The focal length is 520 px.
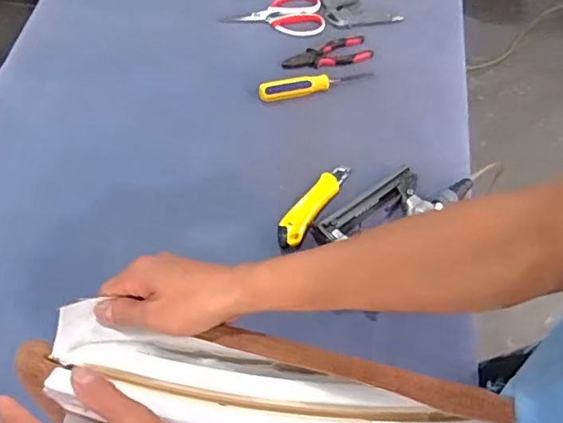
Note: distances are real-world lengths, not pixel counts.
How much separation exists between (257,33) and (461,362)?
628 mm

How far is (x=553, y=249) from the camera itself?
0.36 m

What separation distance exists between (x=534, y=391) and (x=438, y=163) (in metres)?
0.45

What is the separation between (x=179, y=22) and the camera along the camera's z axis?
36.08 inches

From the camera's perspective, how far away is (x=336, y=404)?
424mm

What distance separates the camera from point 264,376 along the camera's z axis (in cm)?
42.9

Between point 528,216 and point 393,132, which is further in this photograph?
point 393,132

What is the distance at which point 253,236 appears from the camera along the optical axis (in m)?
0.72

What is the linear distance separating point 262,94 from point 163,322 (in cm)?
50.5

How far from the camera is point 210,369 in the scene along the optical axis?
0.43 meters

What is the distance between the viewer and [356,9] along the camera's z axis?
952 millimetres

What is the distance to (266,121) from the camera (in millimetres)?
811

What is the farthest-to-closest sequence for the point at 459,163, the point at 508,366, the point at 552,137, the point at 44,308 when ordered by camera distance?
1. the point at 552,137
2. the point at 459,163
3. the point at 44,308
4. the point at 508,366

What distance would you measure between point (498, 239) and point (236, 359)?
23.1cm

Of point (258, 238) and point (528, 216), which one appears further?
point (258, 238)

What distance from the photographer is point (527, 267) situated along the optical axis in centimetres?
36.9

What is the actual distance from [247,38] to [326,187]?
33.3cm

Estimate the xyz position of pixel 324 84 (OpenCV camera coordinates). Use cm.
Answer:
(6.9, -20.5, 85.0)

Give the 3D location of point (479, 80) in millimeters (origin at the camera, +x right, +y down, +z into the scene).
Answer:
(729, -482, 1924)

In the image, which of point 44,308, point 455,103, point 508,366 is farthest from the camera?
point 455,103

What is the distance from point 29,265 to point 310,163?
42.4 centimetres

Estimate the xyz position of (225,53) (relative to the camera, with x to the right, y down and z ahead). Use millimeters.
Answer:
(-95, -266, 882)

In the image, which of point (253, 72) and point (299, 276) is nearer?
point (299, 276)
